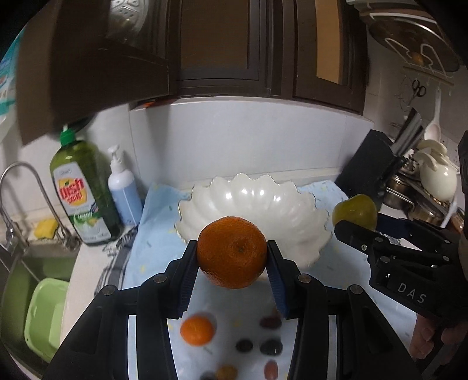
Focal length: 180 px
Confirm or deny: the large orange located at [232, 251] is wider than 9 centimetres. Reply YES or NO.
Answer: NO
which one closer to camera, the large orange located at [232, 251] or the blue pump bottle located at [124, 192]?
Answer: The large orange is nearer.
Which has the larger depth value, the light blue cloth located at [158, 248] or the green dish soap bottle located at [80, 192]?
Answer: The light blue cloth is deeper.
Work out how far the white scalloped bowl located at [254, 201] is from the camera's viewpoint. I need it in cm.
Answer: Roughly 42.7 centimetres.
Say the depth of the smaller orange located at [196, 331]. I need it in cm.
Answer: Roughly 17.5 centimetres from the viewpoint.
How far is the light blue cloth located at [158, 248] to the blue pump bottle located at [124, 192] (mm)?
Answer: About 130 millimetres, straight-line.
